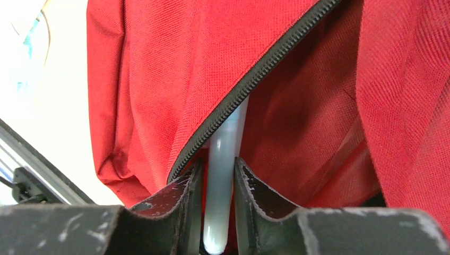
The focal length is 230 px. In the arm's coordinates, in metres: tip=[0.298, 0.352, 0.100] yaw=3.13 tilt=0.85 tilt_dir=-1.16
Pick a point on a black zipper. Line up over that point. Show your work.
Black zipper: at (290, 40)
Where the gripper would land: (219, 160)
Error right in the picture ≈ 0.047 m
Error up in the picture ≈ 0.063 m
Picture right, in the arm's axes = (cos(yaw), sin(yaw)) = (cos(3.13), sin(3.13)) = (-1.000, 0.012)
Picture up, in the arm's axes = (-sin(yaw), cos(yaw)) = (-0.012, -1.000)
Move = error right · picture right + error up · picture up = 0.047 · (-1.000, 0.012) + 0.063 · (-0.012, -1.000) = (-0.048, -0.062) m
New position = tip + move = (0.298, 0.352) + (-0.048, -0.062) = (0.250, 0.290) m
Length of the move = √((-0.048)² + (-0.062)²) = 0.078 m
Lined up to begin with (within 0.02 m)? 0.078 ≥ 0.02, so no
